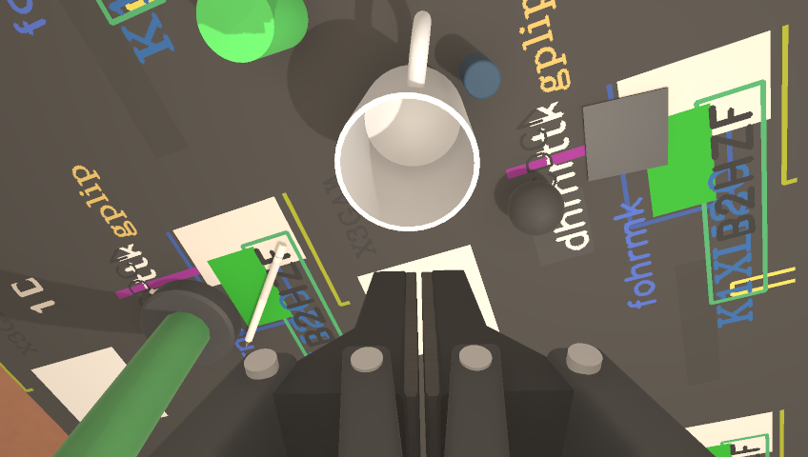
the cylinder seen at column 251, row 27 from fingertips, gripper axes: 91 mm to the left, 46 mm up, 194 mm forward.
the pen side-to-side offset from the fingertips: 136 mm to the left.
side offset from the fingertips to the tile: 161 mm to the right.
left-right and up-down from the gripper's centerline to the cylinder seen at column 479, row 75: 41 mm to the right, 17 mm up.
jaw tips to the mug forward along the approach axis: 266 mm.
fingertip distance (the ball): 256 mm.
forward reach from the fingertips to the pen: 266 mm.
